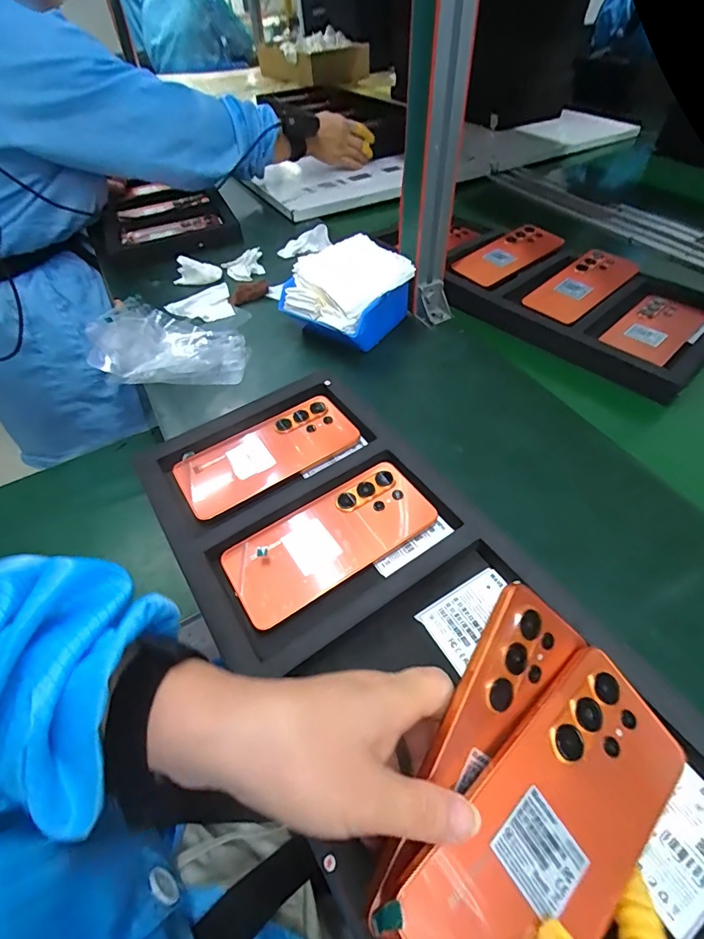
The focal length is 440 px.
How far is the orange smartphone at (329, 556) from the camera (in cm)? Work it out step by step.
Edges: (237, 597), (415, 486)
Physical span across the line of sight ≈ 17.2 cm
Span in pixels = sqrt((415 - 237)^2 + (597 - 486)^2) = 210 px
Distance from the camera = focal length * physical span / span in pixels = 440 * 17.2 / 210 = 36.0 cm
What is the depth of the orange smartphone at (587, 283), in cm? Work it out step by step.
Edges: (541, 315), (621, 257)
Physical span across the line of sight ≈ 13.5 cm
Span in pixels = sqrt((621 - 541)^2 + (315 - 257)^2) = 99 px
Distance from the camera = focal length * physical span / span in pixels = 440 * 13.5 / 99 = 60.0 cm
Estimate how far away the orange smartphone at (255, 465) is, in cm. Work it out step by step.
Edges: (184, 497), (346, 416)
Physical span across the line of sight ≈ 17.5 cm
Span in pixels = sqrt((346 - 184)^2 + (497 - 416)^2) = 181 px
Distance from the camera = focal length * physical span / span in pixels = 440 * 17.5 / 181 = 42.5 cm
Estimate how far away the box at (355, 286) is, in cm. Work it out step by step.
Edges: (298, 259), (403, 320)
Physical span across the line of sight ≈ 15.4 cm
Span in pixels = sqrt((403 - 298)^2 + (320 - 259)^2) = 121 px
Distance from the camera = focal length * physical span / span in pixels = 440 * 15.4 / 121 = 56.0 cm
